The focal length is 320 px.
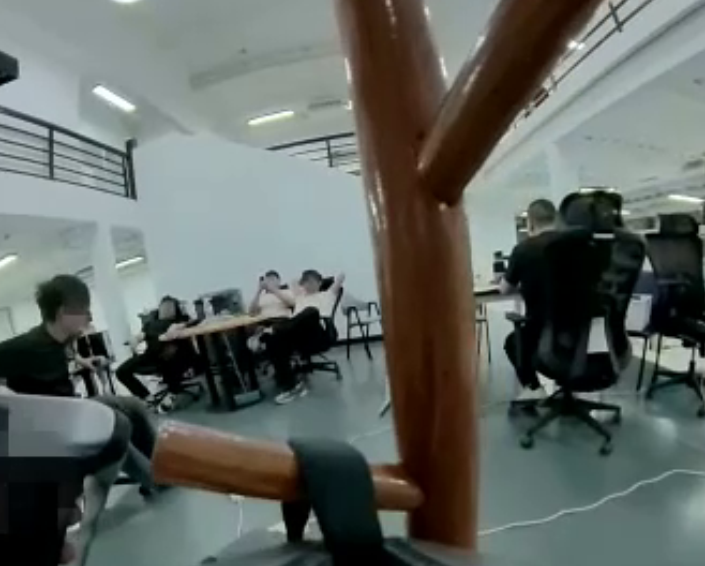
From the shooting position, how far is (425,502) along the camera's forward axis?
0.108m

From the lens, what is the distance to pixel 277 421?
7.656 feet

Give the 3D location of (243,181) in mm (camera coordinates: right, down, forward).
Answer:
(-1522, -1487, 4615)

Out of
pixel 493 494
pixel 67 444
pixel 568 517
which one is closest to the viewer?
pixel 67 444

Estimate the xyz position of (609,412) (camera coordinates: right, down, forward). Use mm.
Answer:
(1583, 686, 1547)

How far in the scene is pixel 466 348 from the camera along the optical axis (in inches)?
4.22

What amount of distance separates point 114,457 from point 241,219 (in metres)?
4.772

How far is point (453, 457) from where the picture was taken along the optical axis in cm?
10.2

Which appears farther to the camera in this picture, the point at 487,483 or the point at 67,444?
the point at 487,483

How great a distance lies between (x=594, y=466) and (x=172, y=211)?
18.092ft

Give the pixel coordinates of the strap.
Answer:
[341,519]

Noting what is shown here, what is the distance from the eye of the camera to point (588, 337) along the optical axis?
128.1 cm

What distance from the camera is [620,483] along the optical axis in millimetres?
962

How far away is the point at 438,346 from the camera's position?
0.343 feet

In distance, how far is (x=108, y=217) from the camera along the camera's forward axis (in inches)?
162.42

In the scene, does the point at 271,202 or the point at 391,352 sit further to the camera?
the point at 271,202

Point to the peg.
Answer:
(223, 464)

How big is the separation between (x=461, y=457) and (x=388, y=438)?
1948 mm

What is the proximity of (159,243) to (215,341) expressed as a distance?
8.967 feet
